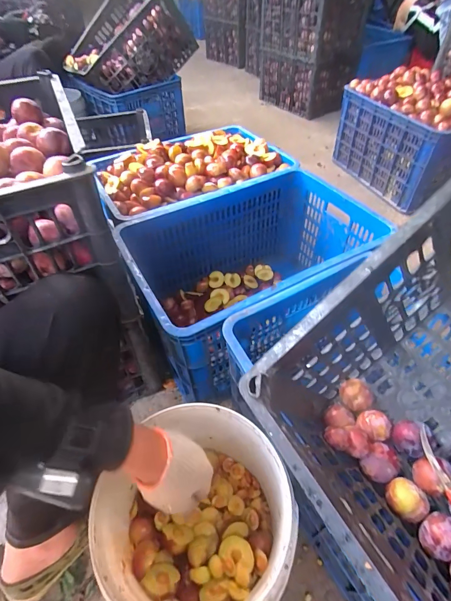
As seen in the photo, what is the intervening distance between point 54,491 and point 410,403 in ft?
1.628

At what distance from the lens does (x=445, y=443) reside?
1.559ft

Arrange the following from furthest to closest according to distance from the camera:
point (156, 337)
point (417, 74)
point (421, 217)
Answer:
1. point (417, 74)
2. point (156, 337)
3. point (421, 217)

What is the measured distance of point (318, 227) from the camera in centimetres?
90.7

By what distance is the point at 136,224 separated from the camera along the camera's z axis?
75.2cm

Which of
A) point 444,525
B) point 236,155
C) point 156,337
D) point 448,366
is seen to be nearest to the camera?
point 444,525

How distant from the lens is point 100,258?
0.490 meters

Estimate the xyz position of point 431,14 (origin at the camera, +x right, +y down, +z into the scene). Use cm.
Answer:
(103.1, -142.9, 165.3)

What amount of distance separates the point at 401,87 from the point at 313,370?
4.086 ft

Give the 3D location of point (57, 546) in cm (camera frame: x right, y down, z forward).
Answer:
(-26.2, 38.4, 51.6)

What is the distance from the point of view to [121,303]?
1.841ft

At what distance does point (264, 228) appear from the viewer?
0.974m

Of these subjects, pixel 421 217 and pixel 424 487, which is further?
pixel 424 487

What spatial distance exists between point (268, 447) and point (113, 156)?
88.2cm

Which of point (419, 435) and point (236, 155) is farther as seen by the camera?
point (236, 155)

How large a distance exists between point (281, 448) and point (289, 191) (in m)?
0.734

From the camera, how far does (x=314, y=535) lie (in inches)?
22.89

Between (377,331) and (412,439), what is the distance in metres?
0.156

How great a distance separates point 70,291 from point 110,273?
0.102m

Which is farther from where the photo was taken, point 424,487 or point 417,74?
point 417,74

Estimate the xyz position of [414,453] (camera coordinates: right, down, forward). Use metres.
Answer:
(0.265, 0.214, 0.462)

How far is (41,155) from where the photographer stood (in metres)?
0.521

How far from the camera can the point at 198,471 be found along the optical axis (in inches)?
16.49
